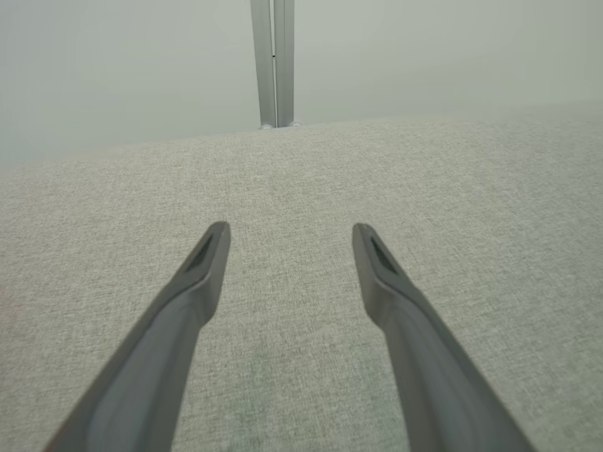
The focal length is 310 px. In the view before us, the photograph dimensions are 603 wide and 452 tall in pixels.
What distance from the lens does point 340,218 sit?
213mm

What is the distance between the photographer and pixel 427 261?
186 millimetres

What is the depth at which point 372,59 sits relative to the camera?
621 mm

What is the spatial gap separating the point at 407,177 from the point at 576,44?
2.673 ft

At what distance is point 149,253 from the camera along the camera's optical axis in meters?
0.187

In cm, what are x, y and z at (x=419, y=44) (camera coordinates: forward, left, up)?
(62.5, -24.1, 37.0)

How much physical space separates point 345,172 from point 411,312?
0.196 meters

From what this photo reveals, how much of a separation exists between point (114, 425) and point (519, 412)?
152mm

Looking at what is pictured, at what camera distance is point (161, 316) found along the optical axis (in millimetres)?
67

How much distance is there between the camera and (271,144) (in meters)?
0.311

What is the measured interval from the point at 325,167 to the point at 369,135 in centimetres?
9.0

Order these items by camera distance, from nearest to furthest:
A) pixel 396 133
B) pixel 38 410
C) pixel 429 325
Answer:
pixel 429 325 < pixel 38 410 < pixel 396 133

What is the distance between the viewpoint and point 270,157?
28.1cm

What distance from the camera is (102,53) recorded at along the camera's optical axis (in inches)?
19.61

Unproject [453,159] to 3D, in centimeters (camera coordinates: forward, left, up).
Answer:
(27.6, -13.4, 5.9)

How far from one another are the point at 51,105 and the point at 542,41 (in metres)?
1.033

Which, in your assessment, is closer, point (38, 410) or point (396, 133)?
point (38, 410)

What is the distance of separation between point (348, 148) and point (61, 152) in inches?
24.29

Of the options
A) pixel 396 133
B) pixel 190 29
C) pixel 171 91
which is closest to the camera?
pixel 396 133

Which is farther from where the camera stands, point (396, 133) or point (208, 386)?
point (396, 133)

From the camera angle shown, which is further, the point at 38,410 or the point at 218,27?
the point at 218,27

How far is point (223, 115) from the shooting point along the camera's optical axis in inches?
24.43

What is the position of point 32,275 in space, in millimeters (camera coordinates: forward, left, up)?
(174, 163, -31)
